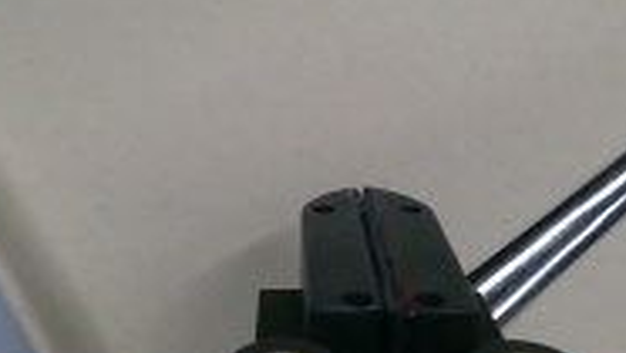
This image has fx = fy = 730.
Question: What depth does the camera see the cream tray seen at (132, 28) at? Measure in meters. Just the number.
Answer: 0.14

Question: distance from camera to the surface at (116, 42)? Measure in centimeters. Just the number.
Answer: 14

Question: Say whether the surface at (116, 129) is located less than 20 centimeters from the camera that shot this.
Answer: Yes

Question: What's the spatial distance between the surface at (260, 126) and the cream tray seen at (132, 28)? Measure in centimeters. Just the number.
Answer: 3

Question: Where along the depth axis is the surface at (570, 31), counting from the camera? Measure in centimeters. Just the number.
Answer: 14

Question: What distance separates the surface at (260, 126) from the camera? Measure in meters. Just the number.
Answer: 0.13

